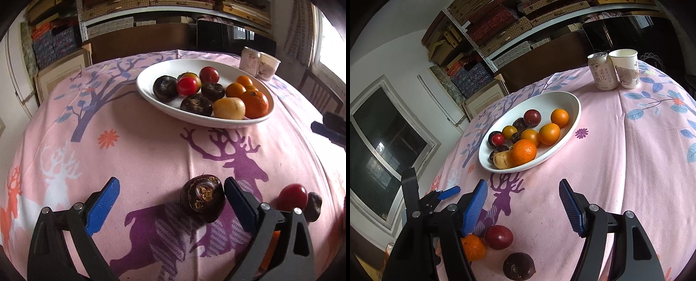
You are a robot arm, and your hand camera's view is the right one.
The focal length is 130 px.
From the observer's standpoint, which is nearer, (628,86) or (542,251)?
(542,251)

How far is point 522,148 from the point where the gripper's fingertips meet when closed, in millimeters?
80

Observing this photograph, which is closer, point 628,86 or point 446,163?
point 628,86

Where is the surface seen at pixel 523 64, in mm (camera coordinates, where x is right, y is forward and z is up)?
(-3, 1019, 731)

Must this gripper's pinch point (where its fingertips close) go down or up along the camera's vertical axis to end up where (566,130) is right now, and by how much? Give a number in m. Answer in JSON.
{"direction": "up", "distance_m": 0.067}

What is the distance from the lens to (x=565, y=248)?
0.375 ft

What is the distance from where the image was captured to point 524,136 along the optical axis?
0.236 m

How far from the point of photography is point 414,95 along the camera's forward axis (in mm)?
1011

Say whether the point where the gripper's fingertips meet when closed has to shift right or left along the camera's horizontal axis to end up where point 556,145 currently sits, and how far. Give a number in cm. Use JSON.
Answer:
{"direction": "right", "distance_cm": 4.6}

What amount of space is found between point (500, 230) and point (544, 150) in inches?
5.98

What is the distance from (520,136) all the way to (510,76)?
1.106 m

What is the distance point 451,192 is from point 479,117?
1.621 ft

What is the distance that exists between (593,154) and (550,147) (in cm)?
7.8

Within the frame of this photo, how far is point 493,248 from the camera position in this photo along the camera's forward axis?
0.137m

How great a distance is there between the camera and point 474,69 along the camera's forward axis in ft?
4.034

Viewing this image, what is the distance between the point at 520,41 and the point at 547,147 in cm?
117.8

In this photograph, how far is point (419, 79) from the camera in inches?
40.89

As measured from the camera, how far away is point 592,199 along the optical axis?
14.0 cm

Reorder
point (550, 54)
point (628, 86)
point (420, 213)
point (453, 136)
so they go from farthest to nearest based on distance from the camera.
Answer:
point (453, 136), point (550, 54), point (628, 86), point (420, 213)

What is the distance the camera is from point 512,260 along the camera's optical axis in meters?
0.114

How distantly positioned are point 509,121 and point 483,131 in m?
0.166

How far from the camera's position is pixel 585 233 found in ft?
0.199

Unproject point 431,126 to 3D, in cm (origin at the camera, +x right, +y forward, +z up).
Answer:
(-101.0, 118.7, 22.7)

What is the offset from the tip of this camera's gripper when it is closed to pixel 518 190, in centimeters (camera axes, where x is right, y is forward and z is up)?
(-1.0, 8.8, -3.7)

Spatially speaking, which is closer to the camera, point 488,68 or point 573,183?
point 573,183

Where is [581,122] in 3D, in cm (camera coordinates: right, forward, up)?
(11.3, 24.1, 4.9)

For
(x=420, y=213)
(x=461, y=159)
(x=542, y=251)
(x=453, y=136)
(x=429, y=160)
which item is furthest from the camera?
(x=453, y=136)
